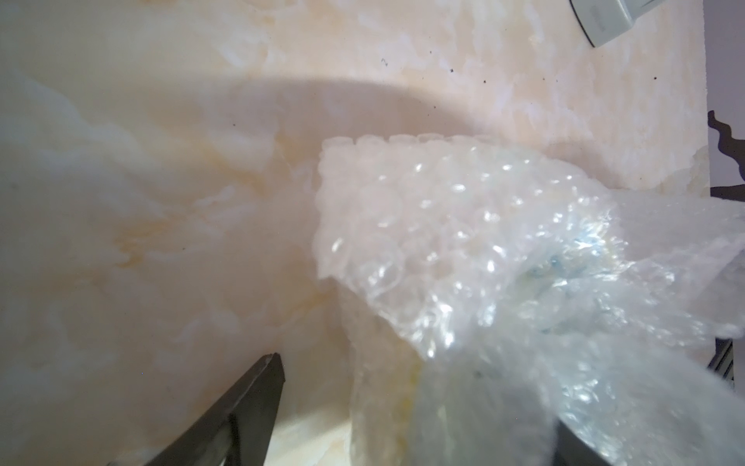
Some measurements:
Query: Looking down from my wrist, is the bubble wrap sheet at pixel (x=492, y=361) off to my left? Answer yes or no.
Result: no
